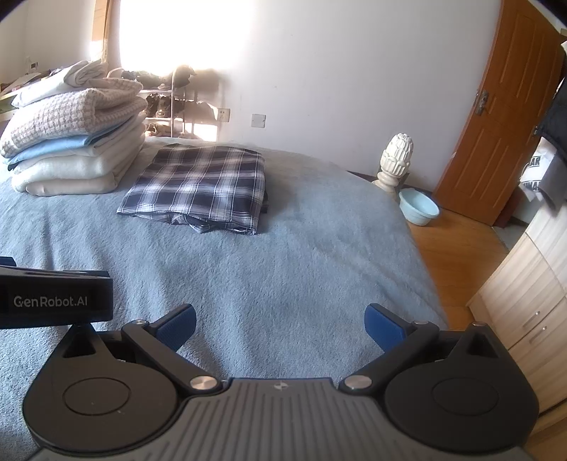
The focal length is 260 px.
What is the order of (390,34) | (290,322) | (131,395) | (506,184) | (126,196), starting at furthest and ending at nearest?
(506,184) > (390,34) > (126,196) > (290,322) > (131,395)

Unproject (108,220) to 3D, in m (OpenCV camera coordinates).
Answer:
(-0.287, -0.040, 0.373)

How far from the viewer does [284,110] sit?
1431 mm

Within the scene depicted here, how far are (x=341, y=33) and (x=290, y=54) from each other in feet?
1.045

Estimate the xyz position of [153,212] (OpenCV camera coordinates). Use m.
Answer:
(-0.202, -0.052, 0.387)

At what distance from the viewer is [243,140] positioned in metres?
1.569

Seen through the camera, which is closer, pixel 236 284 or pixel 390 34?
pixel 236 284

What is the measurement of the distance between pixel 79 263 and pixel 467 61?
6.546ft

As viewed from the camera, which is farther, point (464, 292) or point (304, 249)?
point (464, 292)

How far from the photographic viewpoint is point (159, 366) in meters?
0.062

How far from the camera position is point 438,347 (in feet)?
0.257

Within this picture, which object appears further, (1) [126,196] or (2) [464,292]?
(2) [464,292]

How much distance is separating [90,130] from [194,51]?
1.241 meters

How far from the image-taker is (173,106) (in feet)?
4.128

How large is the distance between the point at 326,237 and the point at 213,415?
39.6cm

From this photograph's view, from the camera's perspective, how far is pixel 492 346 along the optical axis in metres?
0.062

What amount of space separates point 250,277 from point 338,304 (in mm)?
120

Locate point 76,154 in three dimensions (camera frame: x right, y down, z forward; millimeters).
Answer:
(-361, -160, 347)

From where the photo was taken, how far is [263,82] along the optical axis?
1316 millimetres

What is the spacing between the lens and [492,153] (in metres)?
1.323

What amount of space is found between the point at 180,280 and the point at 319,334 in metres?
0.185

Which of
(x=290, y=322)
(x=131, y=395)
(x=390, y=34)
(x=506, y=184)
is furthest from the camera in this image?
(x=506, y=184)

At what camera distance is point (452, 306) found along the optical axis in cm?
106.1
